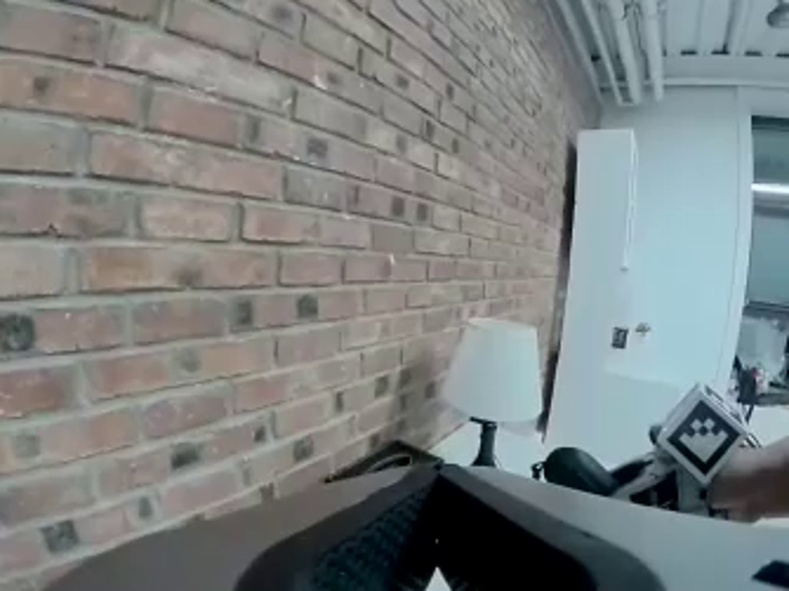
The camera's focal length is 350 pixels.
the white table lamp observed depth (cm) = 67
